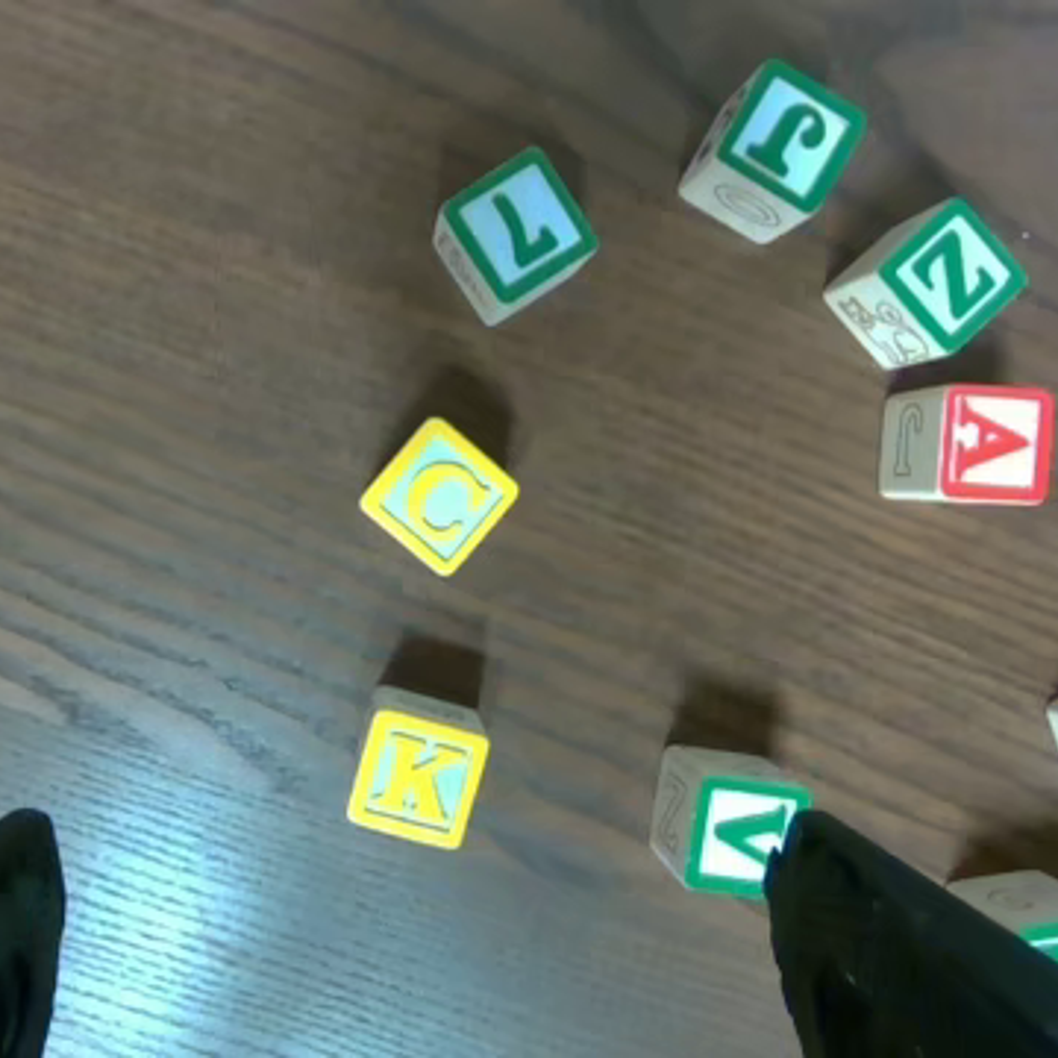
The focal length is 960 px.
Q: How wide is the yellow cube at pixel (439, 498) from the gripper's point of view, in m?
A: 0.029 m
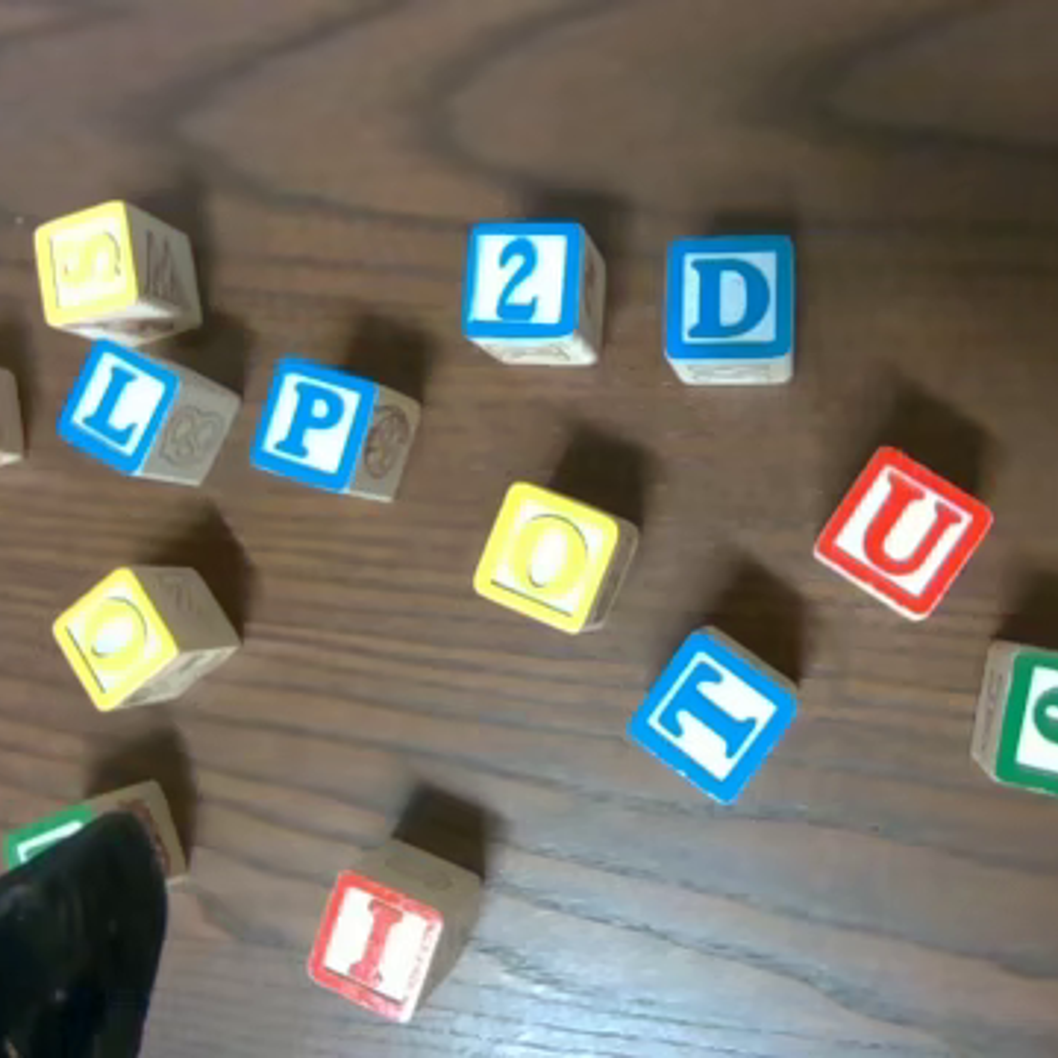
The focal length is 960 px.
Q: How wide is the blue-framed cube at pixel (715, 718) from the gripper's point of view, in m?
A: 0.030 m
